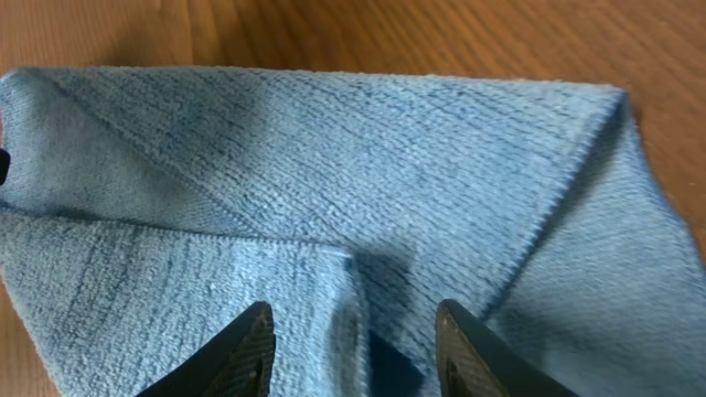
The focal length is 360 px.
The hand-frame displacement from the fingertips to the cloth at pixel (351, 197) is 0.0 cm to the right, 1.6 cm up and 4.7 cm forward.
